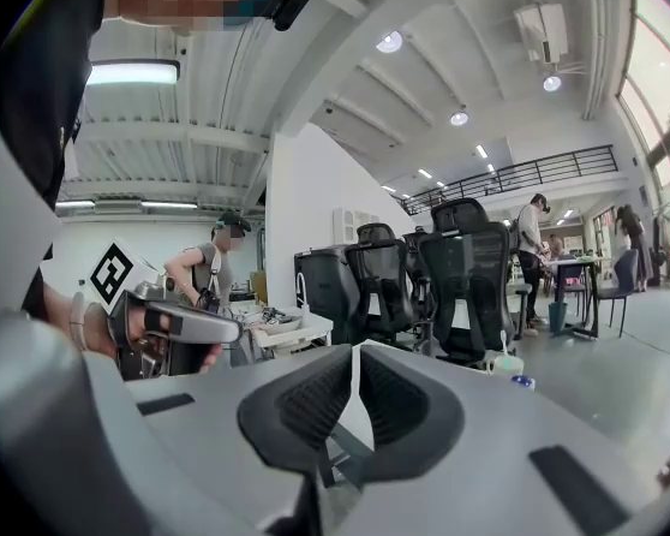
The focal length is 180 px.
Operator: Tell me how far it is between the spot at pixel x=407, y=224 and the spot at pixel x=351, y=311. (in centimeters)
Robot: 374.0cm
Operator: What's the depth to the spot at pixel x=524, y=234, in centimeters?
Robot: 89.8cm
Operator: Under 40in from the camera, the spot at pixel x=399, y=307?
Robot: no
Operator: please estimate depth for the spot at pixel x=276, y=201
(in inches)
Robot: 68.8in
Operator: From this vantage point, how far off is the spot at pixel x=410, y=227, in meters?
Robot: 4.513m
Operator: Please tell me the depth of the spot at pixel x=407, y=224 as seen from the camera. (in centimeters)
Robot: 445.7cm
